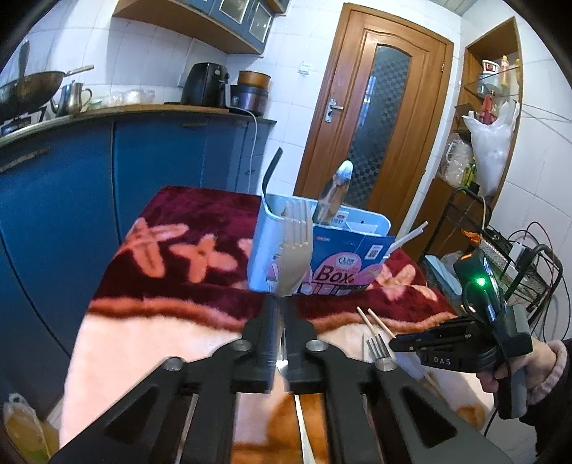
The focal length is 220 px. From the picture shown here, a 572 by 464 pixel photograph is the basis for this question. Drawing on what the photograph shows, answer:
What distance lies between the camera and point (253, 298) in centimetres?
26.3

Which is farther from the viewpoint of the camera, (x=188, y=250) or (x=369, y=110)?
(x=369, y=110)

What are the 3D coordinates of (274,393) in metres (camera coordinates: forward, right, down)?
(0.167, -0.006, 0.136)

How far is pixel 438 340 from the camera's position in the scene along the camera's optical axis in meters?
0.174

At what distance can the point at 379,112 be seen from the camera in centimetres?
120.2

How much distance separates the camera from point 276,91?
1320 millimetres

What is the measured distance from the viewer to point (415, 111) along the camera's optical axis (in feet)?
3.596

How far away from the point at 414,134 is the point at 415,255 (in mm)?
834

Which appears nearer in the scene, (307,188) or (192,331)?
(192,331)

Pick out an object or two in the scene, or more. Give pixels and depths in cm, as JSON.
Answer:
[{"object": "utensil box", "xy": [357, 246], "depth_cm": 24.9}, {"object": "cream fork", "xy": [294, 256], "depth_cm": 12.6}]

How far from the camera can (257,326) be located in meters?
0.094

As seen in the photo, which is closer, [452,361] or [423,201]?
[452,361]

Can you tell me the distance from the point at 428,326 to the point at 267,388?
32.5cm

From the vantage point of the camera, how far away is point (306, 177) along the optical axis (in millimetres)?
1561

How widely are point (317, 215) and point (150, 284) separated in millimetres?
216

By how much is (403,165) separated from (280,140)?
908mm

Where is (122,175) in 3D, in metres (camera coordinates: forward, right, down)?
(0.505, -0.468, -0.205)

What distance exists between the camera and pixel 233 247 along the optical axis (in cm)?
34.2
